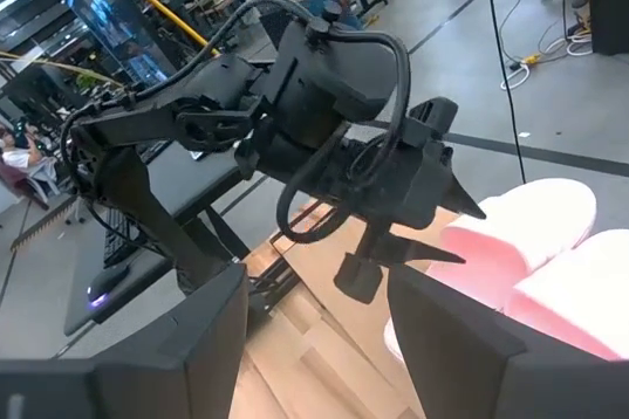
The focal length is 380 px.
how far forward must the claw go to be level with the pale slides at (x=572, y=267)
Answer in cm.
17.0 centimeters
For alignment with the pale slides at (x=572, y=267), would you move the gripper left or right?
Right
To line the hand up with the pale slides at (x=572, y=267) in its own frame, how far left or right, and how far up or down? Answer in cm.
21.6 centimeters right / 9.2 centimeters down
